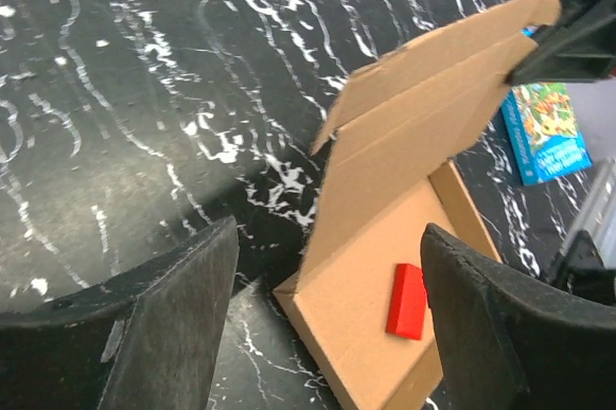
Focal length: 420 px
Prompt: If the left and right halves of the photo were swapped, would the small red block seen at (408, 297) end up in the left half?
Response: Yes.

Prompt: If the arm reached for the image centre instead of the small red block seen at (408, 297), which way would it be off from the small red block seen at (408, 297), right or left?
Response: Left.

